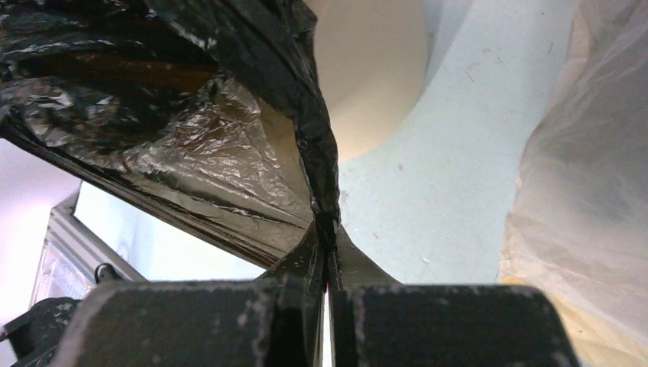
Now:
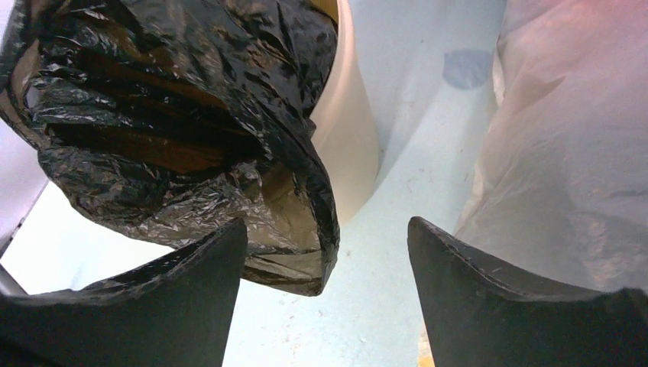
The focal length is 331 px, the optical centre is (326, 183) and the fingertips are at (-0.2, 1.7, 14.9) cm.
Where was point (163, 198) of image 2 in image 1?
[165, 120]
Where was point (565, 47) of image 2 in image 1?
out of view
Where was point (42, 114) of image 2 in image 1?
[7, 51]
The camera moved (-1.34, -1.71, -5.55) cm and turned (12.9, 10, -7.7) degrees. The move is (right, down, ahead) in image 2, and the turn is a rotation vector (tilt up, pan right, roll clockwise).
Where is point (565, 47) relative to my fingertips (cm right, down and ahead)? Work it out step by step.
In image 1: out of view, so can't triangulate
Depth by eye ≈ 21.5 cm
Right of the camera ≈ 15.7 cm
Down from the camera ≈ -9.0 cm
From the fingertips = (right, down, depth) - fingertips = (15.7, -9.0, 21.5) - (-0.2, 1.7, 14.9) = (15.9, -10.7, 6.6) cm
Between the fingers? no
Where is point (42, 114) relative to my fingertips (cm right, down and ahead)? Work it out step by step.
In image 1: (7, 51)
Lens distortion: small
With the camera's turn undone = (7, 51) rotated by (-12.9, -10, 7.7) degrees = (-71, 65)
Disparity in x = -71 - 42 = -113 px
Pixels from centre = -71 - 326 = -397 px
Depth = (focal length * move right - pixels from centre * move ahead) / disparity = (331 * (-1.34) - (-397) * (-5.55)) / (-113) = (-443.54 - 2203.35) / (-113) = -2646.89 / (-113) = 23.4 cm
Right of the camera ≈ -20.4 cm
Down from the camera ≈ -5.0 cm
From the fingertips = (right, down, depth) - fingertips = (-20.4, -5.0, 23.4) - (-0.2, 1.7, 14.9) = (-20.2, -6.7, 8.5) cm
Between the fingers? no
